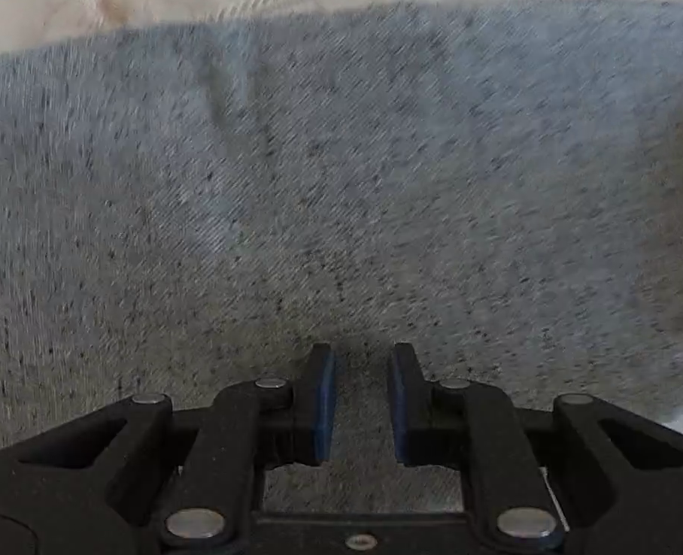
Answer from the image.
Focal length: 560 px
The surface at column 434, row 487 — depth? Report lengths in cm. The surface at column 434, row 487 sits about 16.4 cm away.
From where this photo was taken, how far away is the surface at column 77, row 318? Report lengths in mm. About 171 mm from the camera.
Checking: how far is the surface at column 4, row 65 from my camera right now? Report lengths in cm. Looks like 18.1 cm.
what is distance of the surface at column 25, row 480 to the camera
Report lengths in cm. Close to 6.5 cm.
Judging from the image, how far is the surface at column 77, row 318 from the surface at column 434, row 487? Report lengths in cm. Around 12.7 cm, point to point.
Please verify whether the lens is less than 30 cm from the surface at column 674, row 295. Yes.
